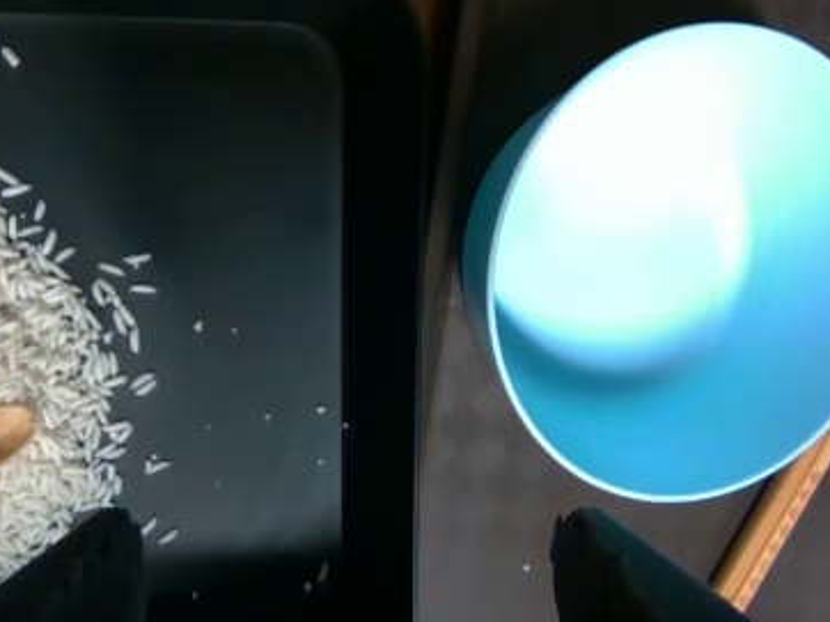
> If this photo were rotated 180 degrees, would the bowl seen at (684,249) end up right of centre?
no
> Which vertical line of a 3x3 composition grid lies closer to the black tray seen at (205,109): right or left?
left
